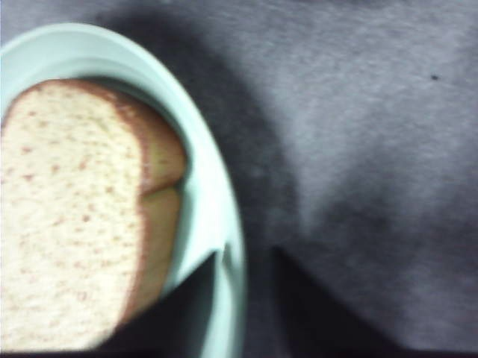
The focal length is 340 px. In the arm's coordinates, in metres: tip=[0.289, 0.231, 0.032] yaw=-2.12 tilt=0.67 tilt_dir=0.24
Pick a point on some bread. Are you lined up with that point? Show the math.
Bread: pixel (67, 215)
Going straight down, the gripper lands at: (254, 256)
Offset right in the picture ≈ -0.077 m
Offset up in the picture ≈ 0.014 m
Picture right, in the arm's axes = (cos(yaw), sin(yaw)) = (cos(-2.12), sin(-2.12)) = (-0.522, -0.853)
Picture up, in the arm's axes = (-sin(yaw), cos(yaw)) = (0.853, -0.522)
Move = offset right · picture right + offset up · picture up = -0.077 · (-0.522, -0.853) + 0.014 · (0.853, -0.522) = (0.052, 0.058) m
Target = tip + move = (0.289, 0.231) + (0.052, 0.058) = (0.341, 0.289) m
Distance to move = √(0.052² + 0.058²) = 0.078 m
Lined up (within 0.02 m)? 0.078 ≥ 0.02, so no
